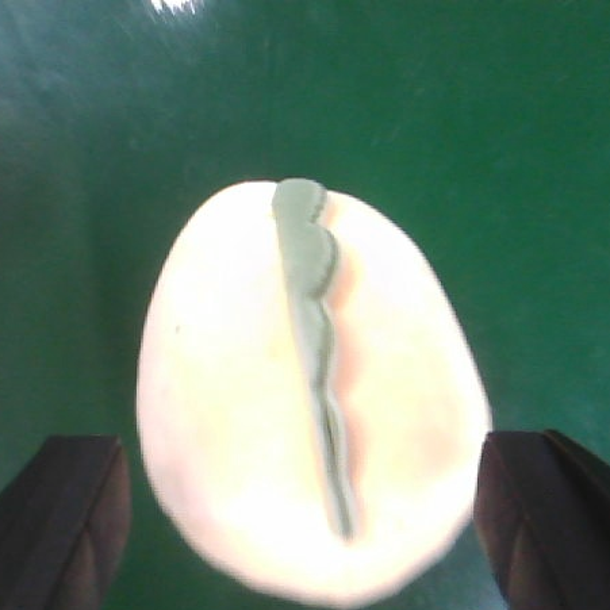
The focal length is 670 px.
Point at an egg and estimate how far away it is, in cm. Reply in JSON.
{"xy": [313, 406], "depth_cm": 14.2}
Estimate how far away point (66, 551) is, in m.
0.08
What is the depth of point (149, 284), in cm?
20.9
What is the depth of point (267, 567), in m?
0.15
